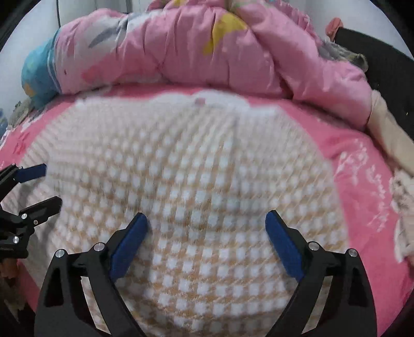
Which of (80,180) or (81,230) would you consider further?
(80,180)

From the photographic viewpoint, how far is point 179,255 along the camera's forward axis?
0.09 m

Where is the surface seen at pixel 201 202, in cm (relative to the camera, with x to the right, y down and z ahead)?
(-0.3, 2.2, 11.2)

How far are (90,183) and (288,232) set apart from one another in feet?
0.49

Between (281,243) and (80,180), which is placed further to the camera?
(80,180)

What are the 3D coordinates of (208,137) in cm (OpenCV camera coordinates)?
(0.4, -3.1, 14.6)

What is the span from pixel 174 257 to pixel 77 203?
0.09 metres

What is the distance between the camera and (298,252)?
62 millimetres

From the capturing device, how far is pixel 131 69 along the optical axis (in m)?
0.29

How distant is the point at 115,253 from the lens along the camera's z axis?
6.3cm

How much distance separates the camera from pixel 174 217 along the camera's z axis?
108 millimetres

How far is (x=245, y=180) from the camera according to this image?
125mm

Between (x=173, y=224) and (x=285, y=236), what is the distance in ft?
0.24

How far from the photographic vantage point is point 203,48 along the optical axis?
24.3 cm

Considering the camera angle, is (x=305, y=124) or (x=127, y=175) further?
(x=305, y=124)

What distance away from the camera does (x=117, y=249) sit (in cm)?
6.6

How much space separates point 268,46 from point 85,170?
35.3cm
